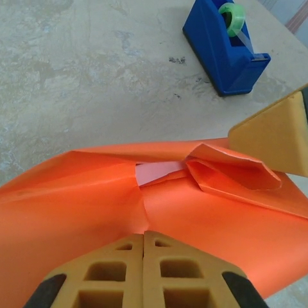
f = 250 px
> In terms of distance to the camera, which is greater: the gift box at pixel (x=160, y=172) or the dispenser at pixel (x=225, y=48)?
the dispenser
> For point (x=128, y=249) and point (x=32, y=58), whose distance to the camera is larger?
point (x=32, y=58)
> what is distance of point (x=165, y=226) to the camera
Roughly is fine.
110 mm
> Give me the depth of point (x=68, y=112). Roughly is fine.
291 mm
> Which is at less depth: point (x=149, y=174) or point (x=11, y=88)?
point (x=149, y=174)
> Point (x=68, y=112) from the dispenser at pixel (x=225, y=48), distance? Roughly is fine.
234 mm
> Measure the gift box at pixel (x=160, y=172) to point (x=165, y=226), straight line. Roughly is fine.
26 mm
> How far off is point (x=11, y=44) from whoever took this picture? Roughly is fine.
313 mm
